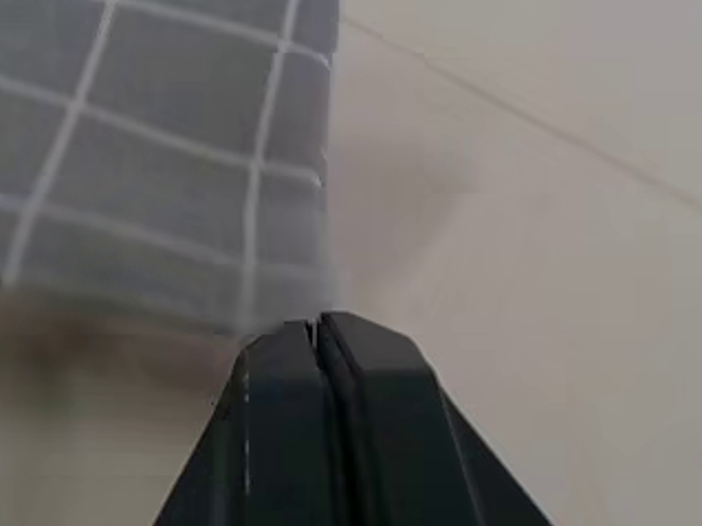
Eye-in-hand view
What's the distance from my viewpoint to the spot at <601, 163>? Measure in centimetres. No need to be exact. around 24 cm
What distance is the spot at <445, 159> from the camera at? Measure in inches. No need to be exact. around 9 in
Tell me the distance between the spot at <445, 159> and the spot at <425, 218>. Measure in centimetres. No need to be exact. around 3 cm
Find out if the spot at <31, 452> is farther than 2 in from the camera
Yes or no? yes
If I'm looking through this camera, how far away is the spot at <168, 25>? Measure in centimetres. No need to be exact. around 18 cm
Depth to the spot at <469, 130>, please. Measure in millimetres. around 235 mm
